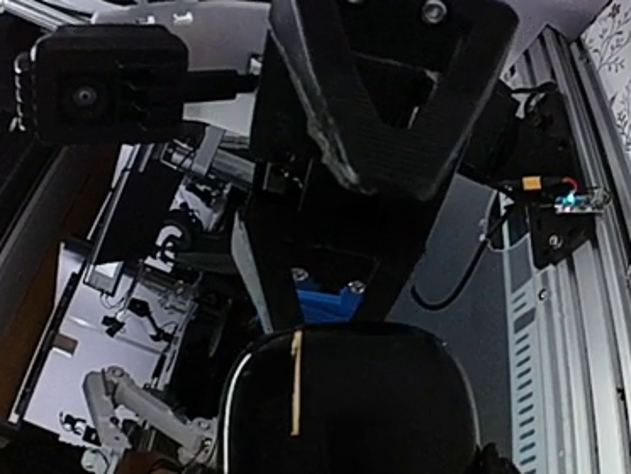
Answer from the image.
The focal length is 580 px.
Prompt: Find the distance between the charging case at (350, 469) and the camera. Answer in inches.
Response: 3.3

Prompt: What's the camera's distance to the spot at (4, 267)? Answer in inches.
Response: 137.7

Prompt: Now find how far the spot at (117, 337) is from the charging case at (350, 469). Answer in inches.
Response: 147.3

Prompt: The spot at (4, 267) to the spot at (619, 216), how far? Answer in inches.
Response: 152.2

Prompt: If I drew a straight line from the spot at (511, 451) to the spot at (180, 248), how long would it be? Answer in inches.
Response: 75.3

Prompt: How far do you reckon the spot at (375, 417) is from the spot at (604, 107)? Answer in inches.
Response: 19.3

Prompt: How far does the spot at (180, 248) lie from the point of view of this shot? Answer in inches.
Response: 87.1

